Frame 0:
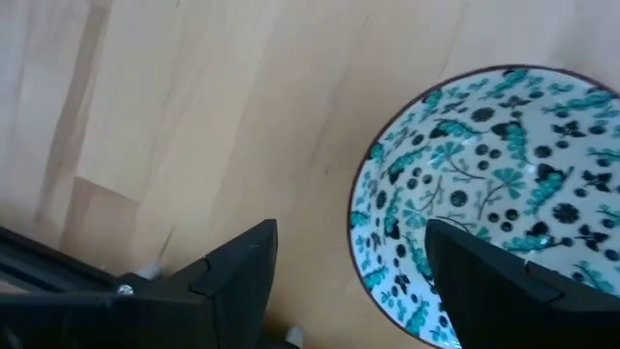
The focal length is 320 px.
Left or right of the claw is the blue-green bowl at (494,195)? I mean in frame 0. Right for the blue-green bowl at (494,195).
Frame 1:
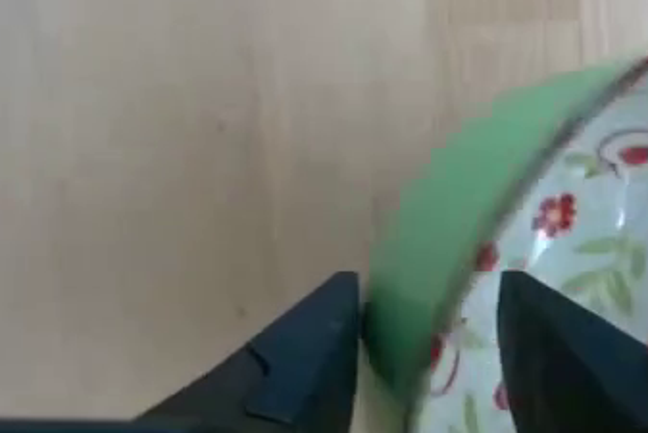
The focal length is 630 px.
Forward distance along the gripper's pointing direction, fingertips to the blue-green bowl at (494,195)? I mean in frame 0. Around 7.3 centimetres to go.
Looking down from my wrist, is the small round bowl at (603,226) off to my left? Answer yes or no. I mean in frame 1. No
